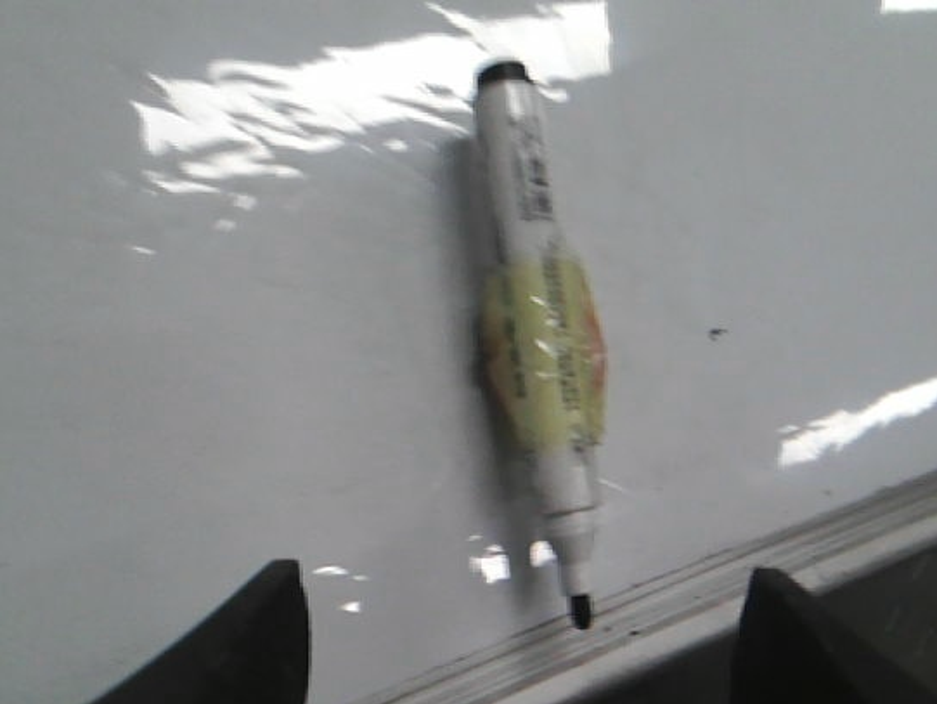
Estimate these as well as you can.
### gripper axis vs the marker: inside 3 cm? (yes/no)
Yes

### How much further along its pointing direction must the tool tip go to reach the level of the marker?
7.9 cm along the approach axis.

